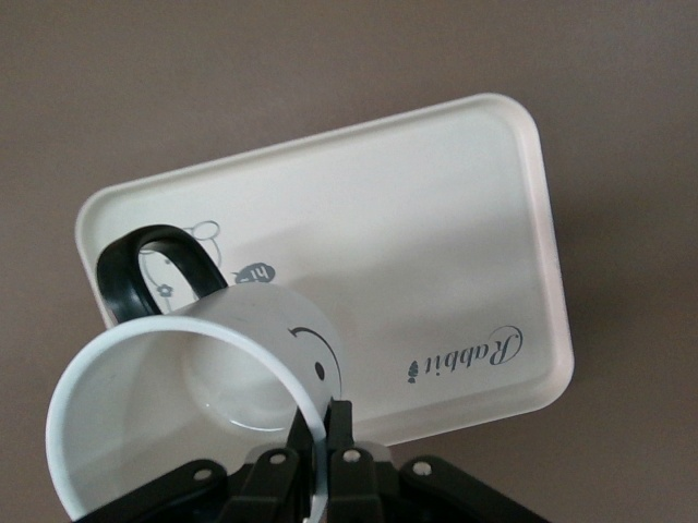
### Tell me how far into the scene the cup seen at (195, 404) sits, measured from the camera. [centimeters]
21.5

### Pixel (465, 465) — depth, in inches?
12.5

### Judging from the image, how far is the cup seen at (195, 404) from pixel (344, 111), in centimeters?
19.5

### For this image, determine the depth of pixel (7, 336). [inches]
11.5

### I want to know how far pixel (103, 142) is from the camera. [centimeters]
27.2

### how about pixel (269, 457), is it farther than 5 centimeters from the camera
yes

